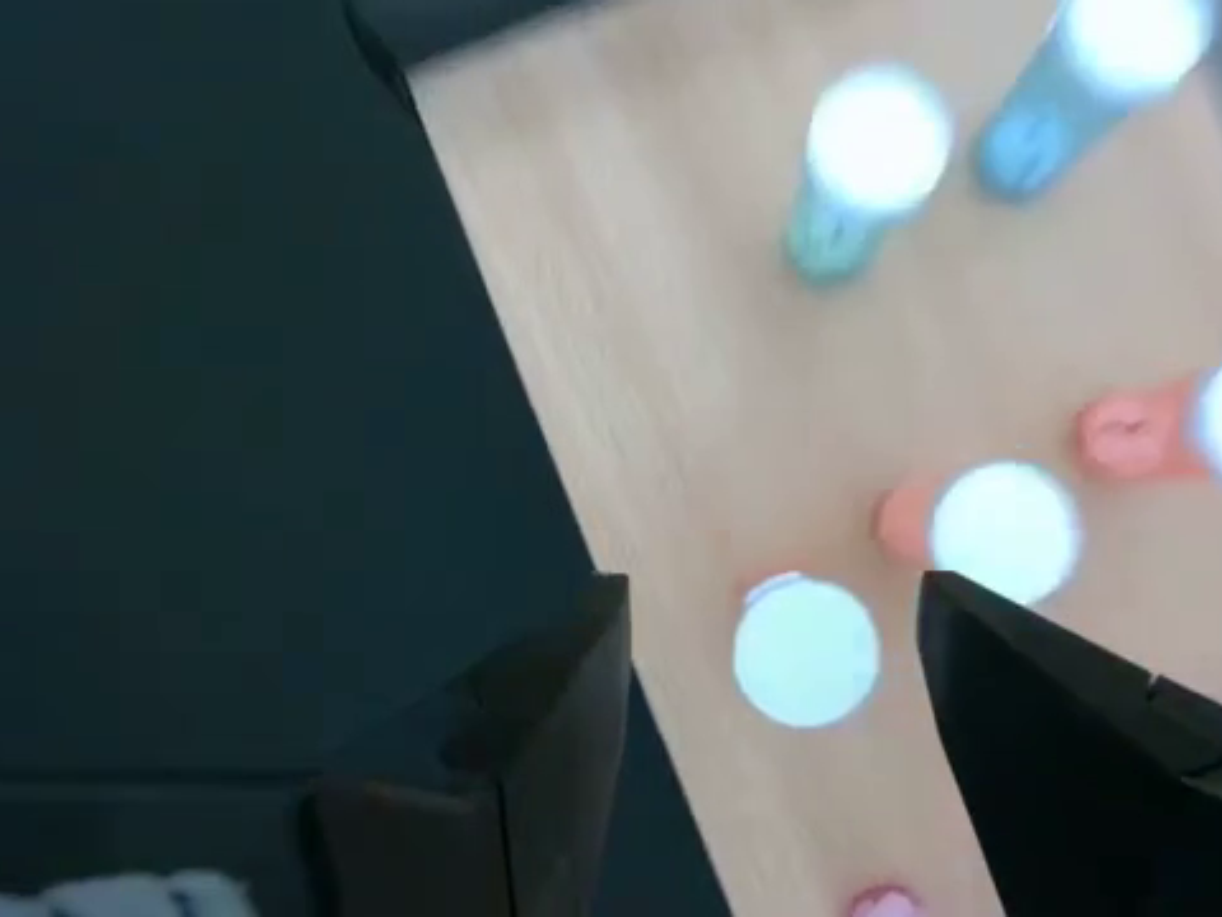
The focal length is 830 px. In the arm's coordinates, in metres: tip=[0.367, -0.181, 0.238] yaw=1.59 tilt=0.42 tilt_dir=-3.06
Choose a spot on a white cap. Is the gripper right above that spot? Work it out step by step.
White cap: at (1004, 536)
Going straight down, the gripper lands at: (747, 557)
Offset right in the image ≈ 0.044 m
Offset up in the image ≈ 0.007 m
Image right, in the arm's axes = (cos(yaw), sin(yaw)) = (cos(1.59), sin(1.59)) = (-0.019, 1.000)
Image up, in the arm's axes = (-sin(yaw), cos(yaw)) = (-1.000, -0.019)
Move = offset right * image right + offset up * image up = 0.044 * (-0.019, 1.000) + 0.007 * (-1.000, -0.019) = (-0.008, 0.044) m
New position = tip + move = (0.367, -0.181) + (-0.008, 0.044) = (0.359, -0.137) m
Distance to move = sqrt((-0.008)^2 + 0.044^2) = 0.045 m
Lined up (within 0.02 m)? 0.045 >= 0.02, so no
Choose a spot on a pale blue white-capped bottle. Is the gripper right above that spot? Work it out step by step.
Pale blue white-capped bottle: at (879, 126)
Going straight down, the gripper lands at: (747, 557)
Offset right in the image ≈ 0.023 m
Offset up in the image ≈ 0.084 m
Image right, in the arm's axes = (cos(yaw), sin(yaw)) = (cos(1.59), sin(1.59)) = (-0.019, 1.000)
Image up, in the arm's axes = (-sin(yaw), cos(yaw)) = (-1.000, -0.019)
Move = offset right * image right + offset up * image up = 0.023 * (-0.019, 1.000) + 0.084 * (-1.000, -0.019) = (-0.084, 0.021) m
New position = tip + move = (0.367, -0.181) + (-0.084, 0.021) = (0.283, -0.160) m
Distance to move = sqrt((-0.084)^2 + 0.021^2) = 0.087 m
Lined up (within 0.02 m)? 0.087 >= 0.02, so no
